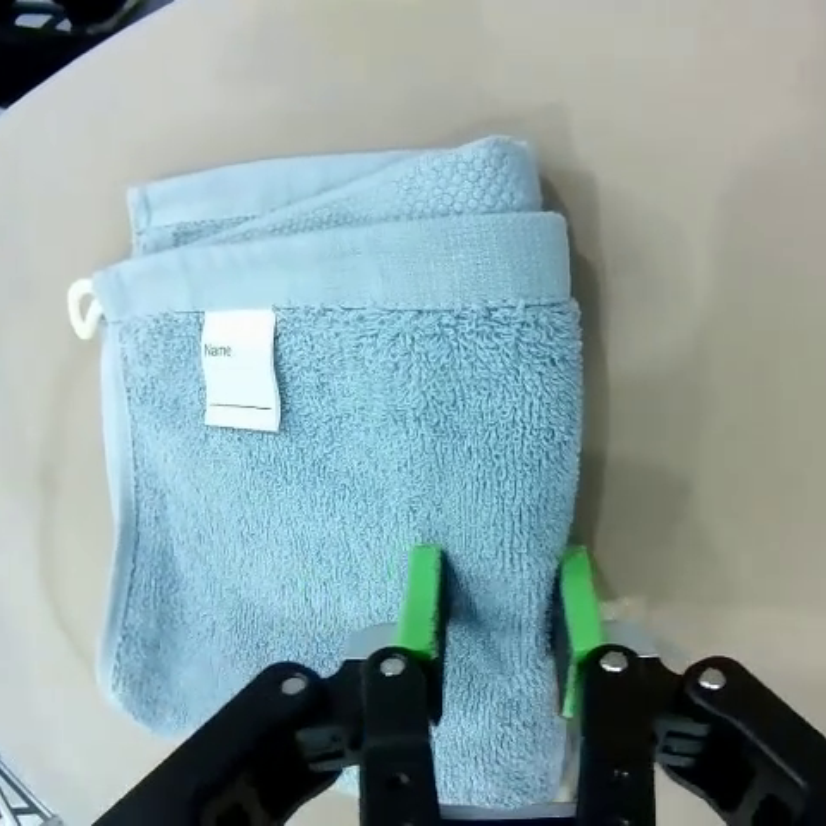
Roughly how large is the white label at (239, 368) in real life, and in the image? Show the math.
Physical span ≈ 3.2 cm
Edges: (236, 309), (243, 428)
Apparent span = √((243 - 236)² + (428 - 309)²) = 119 px
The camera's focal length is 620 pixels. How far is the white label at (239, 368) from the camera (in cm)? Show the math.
Distance from the camera = focal length × physical span / apparent span = 620 × 3.2 / 119 = 16.7 cm
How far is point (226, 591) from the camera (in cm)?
17.7
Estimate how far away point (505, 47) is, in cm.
13.7
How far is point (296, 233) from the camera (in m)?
0.147
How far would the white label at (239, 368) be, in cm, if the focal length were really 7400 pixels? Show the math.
Distance from the camera = focal length × physical span / apparent span = 7400 × 3.2 / 119 = 199.0 cm
